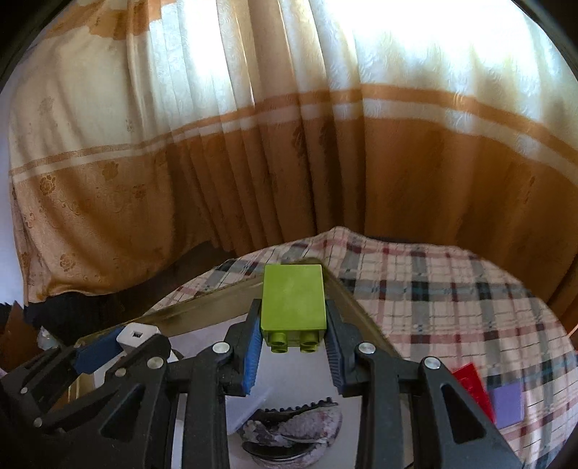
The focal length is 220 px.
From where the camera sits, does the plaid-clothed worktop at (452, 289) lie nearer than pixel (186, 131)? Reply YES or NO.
YES.
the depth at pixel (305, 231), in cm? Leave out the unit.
64.6
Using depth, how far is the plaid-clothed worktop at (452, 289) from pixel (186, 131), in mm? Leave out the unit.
1014
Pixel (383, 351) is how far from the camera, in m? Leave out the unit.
0.074
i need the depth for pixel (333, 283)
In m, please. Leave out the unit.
0.177
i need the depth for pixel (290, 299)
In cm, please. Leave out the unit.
10.8
